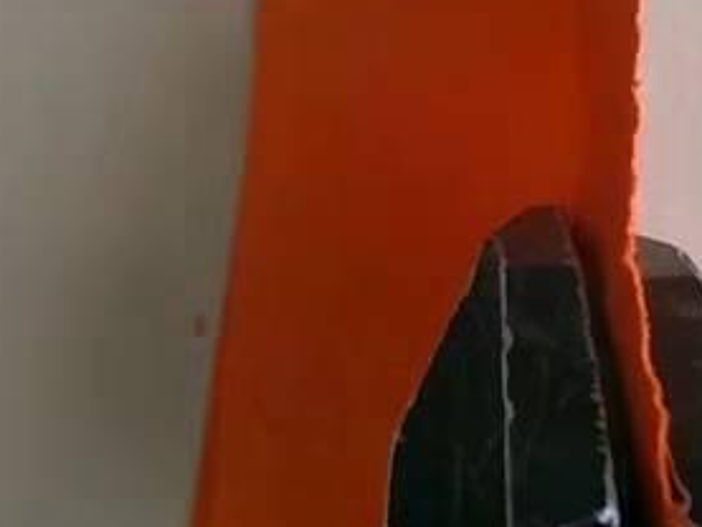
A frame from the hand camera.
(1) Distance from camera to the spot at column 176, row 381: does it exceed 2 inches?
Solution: yes
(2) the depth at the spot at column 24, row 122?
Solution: 4.4 inches
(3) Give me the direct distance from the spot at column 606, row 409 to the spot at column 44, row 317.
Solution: 2.4 inches
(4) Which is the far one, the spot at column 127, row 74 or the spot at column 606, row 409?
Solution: the spot at column 127, row 74
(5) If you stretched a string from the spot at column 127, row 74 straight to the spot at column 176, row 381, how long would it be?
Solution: 1.4 inches
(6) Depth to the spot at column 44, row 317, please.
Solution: 4.1 inches
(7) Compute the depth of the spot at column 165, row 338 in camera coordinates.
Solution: 4.2 inches
